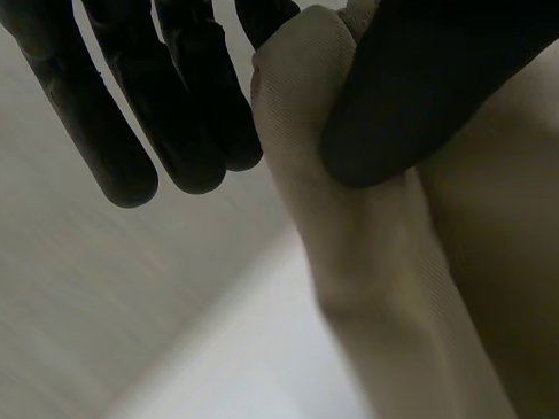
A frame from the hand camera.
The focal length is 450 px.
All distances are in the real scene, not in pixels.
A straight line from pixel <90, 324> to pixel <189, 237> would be 181 mm long.
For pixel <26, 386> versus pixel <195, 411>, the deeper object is pixel <26, 386>.
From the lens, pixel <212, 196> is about 637 mm away.
